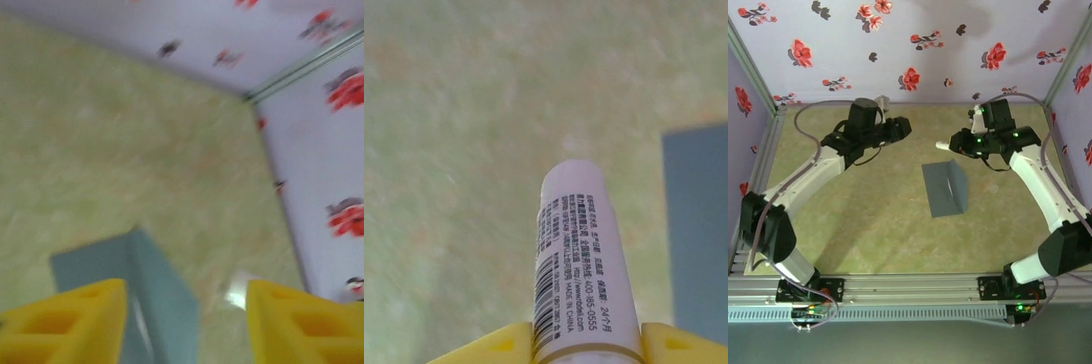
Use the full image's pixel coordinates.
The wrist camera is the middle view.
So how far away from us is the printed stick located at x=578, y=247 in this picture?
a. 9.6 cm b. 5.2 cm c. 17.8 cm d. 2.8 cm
a
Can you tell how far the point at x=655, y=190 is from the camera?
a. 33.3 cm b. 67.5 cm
a
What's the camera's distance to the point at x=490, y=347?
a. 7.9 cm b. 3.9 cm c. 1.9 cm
a
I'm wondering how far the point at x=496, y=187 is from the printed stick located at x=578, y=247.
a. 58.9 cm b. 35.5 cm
b
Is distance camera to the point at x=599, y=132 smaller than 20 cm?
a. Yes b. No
b
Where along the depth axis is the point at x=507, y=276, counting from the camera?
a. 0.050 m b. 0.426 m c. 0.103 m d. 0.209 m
b
